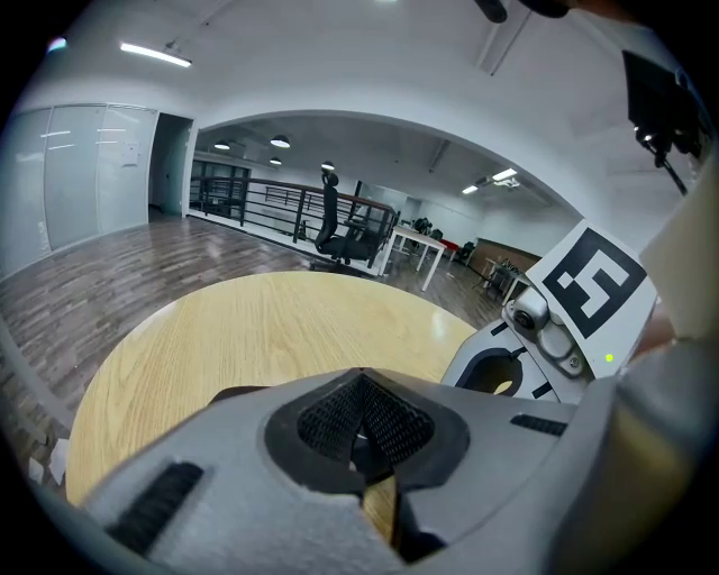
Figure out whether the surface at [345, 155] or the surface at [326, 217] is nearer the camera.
the surface at [326, 217]
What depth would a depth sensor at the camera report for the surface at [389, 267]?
10.3 feet
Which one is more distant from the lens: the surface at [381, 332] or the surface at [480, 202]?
the surface at [480, 202]
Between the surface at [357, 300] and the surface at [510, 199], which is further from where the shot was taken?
the surface at [510, 199]
